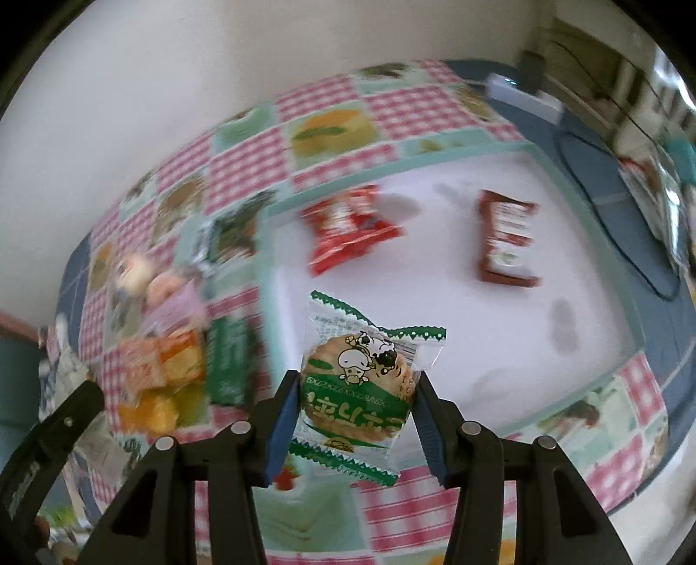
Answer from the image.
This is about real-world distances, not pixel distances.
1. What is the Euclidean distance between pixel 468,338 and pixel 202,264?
25.9 cm
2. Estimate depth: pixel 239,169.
30.6 cm
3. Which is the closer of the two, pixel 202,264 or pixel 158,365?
pixel 158,365
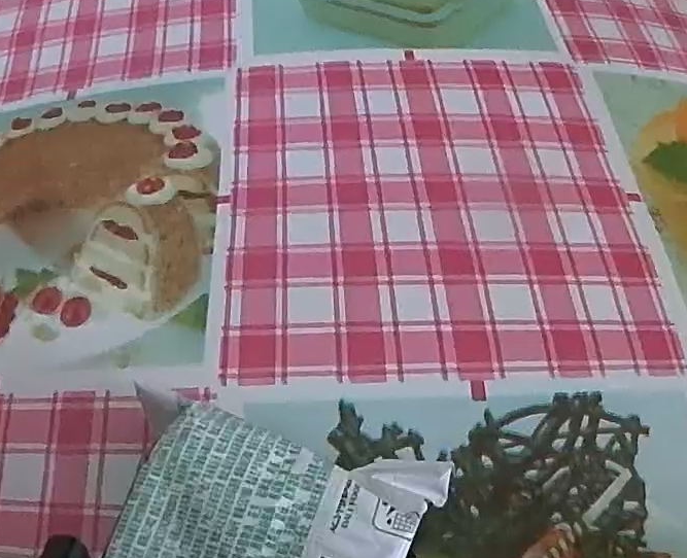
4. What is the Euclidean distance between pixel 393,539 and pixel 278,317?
7.3 cm
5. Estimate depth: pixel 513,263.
17.0 cm
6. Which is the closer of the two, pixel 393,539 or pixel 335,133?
pixel 393,539
